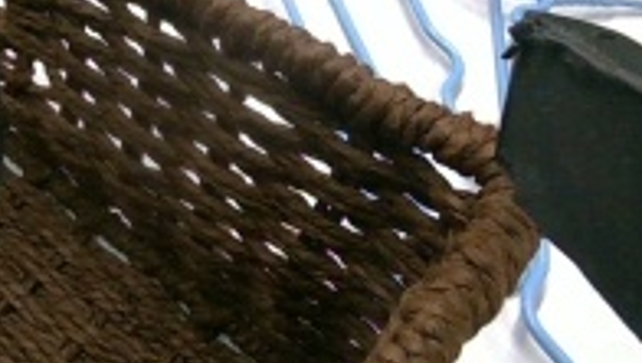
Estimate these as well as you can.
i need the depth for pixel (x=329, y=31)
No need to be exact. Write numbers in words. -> thirty-two centimetres
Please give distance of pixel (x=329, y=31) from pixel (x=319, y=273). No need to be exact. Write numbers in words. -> seventeen centimetres
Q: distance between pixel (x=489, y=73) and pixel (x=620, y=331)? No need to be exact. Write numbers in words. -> twelve centimetres
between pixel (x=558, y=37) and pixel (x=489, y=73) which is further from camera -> pixel (x=489, y=73)
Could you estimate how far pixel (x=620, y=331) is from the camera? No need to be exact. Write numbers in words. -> twenty-five centimetres
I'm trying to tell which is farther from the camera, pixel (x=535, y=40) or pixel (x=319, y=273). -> pixel (x=319, y=273)
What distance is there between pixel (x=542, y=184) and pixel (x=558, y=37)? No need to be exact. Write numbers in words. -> two centimetres
